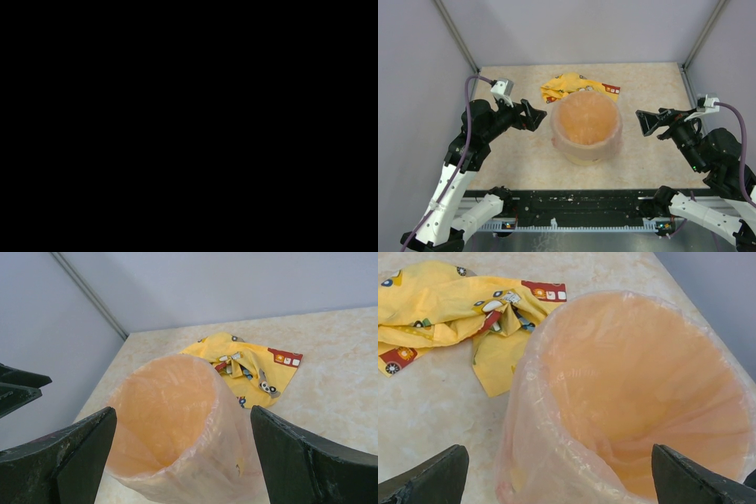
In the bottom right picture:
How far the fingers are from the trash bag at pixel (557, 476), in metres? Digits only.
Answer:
0.123
